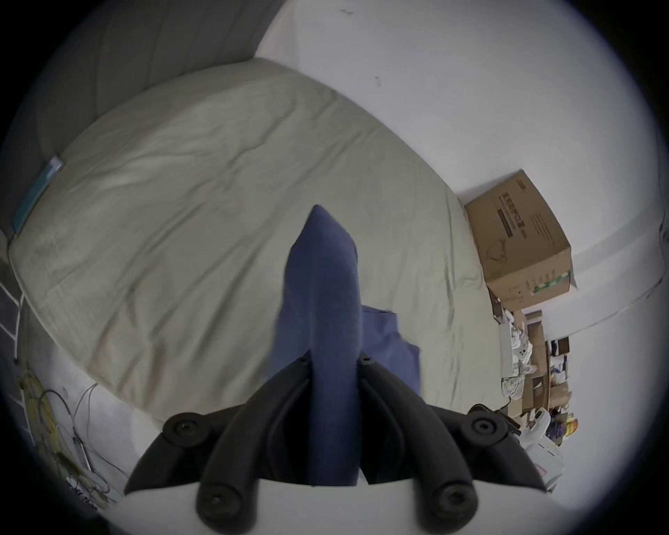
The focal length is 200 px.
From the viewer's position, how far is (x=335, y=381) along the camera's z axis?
0.261ft

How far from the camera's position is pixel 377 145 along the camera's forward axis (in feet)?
2.021

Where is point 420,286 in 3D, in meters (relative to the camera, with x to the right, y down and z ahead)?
(0.197, 0.042, 0.426)

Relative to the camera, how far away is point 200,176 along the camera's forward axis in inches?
9.26

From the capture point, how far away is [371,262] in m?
0.363

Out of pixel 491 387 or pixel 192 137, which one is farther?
pixel 491 387

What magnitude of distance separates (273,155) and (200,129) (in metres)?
0.161

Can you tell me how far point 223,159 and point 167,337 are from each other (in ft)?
0.924

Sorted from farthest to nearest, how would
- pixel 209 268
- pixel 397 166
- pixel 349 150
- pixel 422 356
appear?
pixel 397 166, pixel 349 150, pixel 422 356, pixel 209 268

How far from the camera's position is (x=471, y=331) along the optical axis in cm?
52.0

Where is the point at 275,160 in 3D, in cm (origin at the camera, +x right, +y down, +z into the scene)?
(-11.1, -20.2, 32.6)

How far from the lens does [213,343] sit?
0.182 m

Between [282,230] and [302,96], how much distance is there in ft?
1.859

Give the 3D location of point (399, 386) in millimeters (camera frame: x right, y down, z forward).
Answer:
(26, 48, 68)

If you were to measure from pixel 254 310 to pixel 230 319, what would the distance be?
3.1 cm

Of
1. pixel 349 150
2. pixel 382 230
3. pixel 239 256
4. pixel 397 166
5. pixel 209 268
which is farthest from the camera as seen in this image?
pixel 397 166

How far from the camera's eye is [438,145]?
32.76 inches

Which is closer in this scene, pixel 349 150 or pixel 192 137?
pixel 192 137

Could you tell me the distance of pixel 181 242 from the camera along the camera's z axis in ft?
0.643

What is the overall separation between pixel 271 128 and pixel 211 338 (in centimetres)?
42.2

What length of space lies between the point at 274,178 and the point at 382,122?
0.832 metres

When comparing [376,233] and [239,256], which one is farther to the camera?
[376,233]

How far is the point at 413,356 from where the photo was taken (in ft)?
1.091
